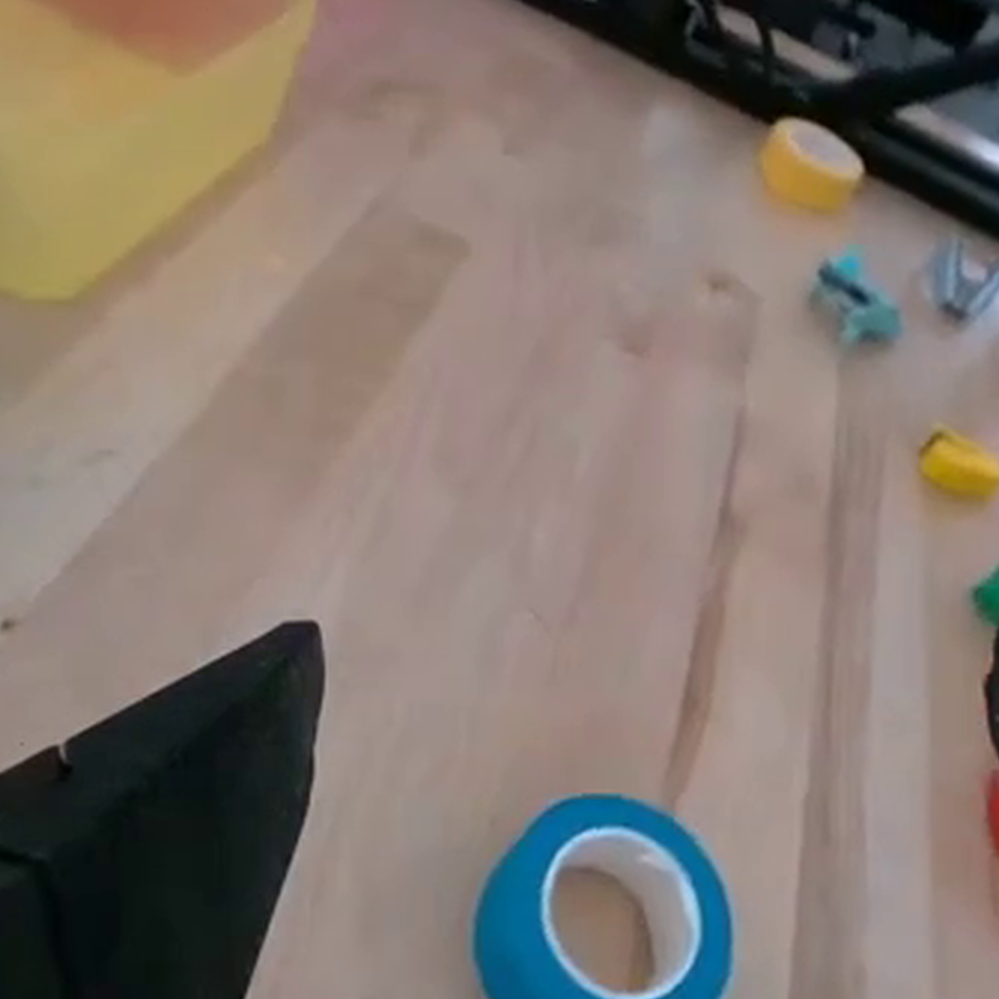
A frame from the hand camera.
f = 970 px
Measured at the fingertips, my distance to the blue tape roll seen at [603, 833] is 15.7 cm.
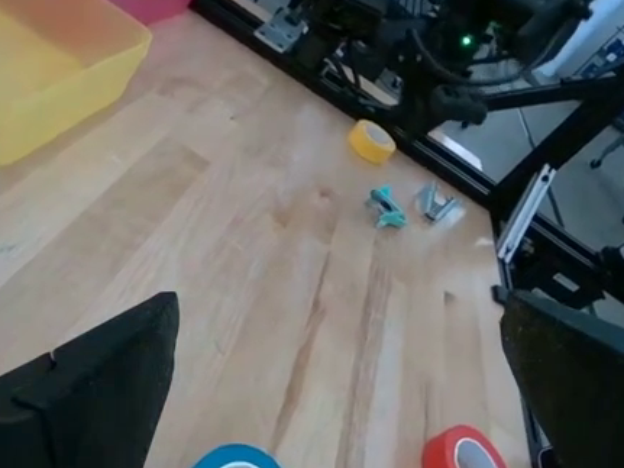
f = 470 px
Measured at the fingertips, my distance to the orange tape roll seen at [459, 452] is 30.2 cm.
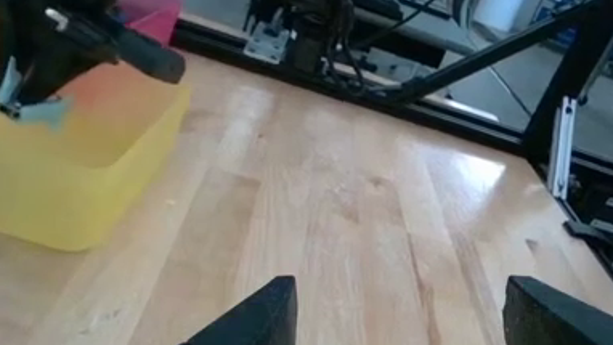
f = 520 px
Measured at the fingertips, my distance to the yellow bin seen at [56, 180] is 25.6 cm.
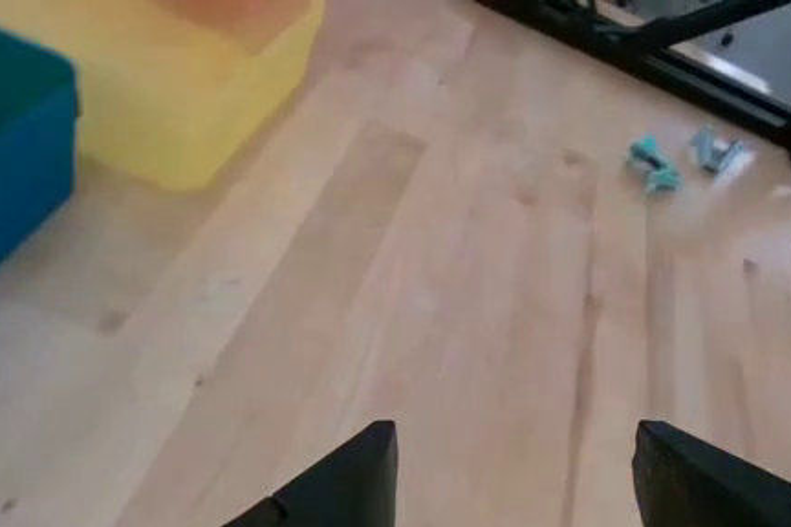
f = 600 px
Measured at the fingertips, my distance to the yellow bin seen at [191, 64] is 41.5 cm.
